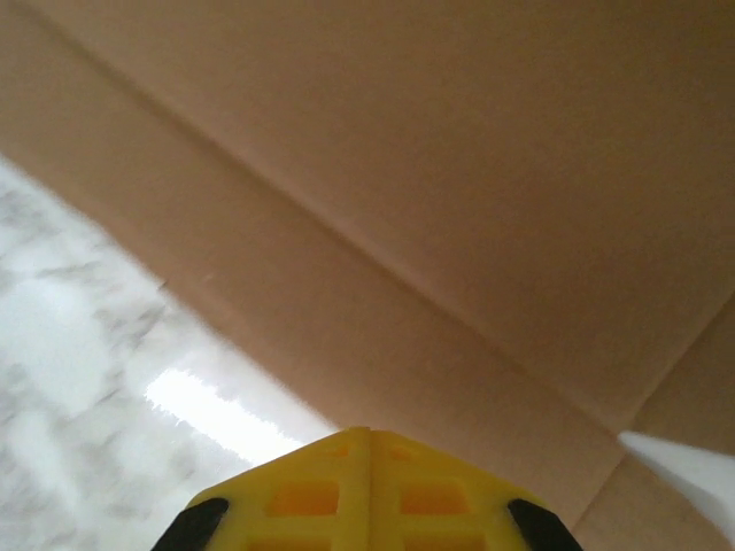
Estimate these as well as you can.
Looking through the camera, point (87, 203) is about 16 cm away.
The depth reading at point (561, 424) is 14 cm.
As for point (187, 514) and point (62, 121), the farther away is point (62, 121).
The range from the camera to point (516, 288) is 14 cm.
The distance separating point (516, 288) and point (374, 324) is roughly 4 cm.
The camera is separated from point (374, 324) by 14 cm.
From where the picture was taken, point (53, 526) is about 16 cm away.
